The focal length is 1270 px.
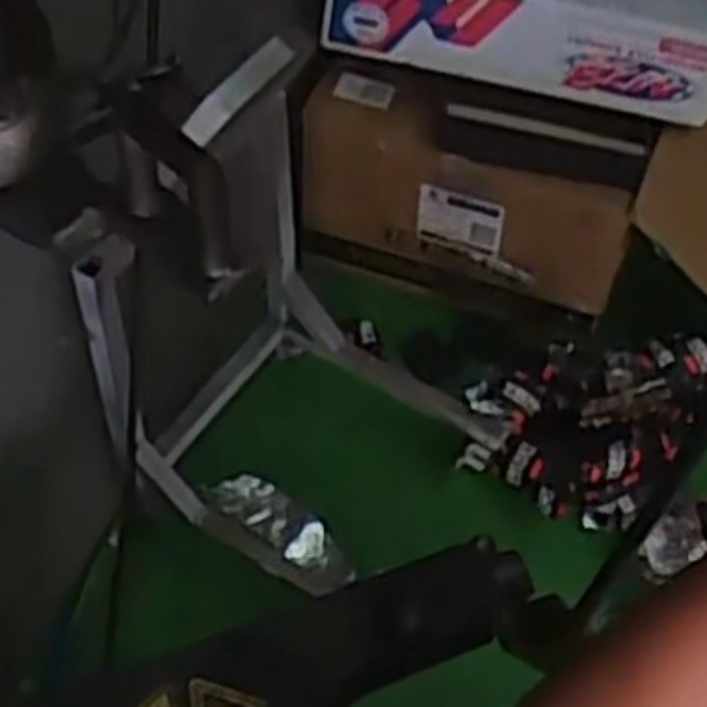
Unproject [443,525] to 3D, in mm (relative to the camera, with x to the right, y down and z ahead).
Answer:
(103, 196, 1440)

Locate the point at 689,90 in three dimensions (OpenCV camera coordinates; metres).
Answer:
(0.383, -0.301, 1.442)

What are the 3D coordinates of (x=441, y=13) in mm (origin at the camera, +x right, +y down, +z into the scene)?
(97, -369, 1401)

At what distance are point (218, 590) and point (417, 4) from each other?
676 millimetres

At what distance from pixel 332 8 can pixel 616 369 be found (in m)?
0.544

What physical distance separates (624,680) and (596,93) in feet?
3.533

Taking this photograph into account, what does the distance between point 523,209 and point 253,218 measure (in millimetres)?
332

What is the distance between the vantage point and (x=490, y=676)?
4.317 ft

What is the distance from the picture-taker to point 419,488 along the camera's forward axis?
1.458m

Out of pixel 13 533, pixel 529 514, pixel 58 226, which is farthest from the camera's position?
pixel 529 514

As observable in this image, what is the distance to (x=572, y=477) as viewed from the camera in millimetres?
1441

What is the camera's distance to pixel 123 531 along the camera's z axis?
54.70 inches

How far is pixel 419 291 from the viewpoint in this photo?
1.613 m

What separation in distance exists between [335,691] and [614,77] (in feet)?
2.677

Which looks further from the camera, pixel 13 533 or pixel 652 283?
pixel 652 283

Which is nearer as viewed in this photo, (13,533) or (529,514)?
(13,533)

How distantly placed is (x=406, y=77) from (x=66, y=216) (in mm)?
1156

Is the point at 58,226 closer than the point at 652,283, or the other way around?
the point at 58,226

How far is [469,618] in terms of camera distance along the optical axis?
0.957 m

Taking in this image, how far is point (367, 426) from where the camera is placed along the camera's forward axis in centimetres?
150.1

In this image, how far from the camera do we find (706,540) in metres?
1.391

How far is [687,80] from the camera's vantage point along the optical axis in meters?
1.432

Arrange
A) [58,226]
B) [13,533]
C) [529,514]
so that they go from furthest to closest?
[529,514]
[13,533]
[58,226]
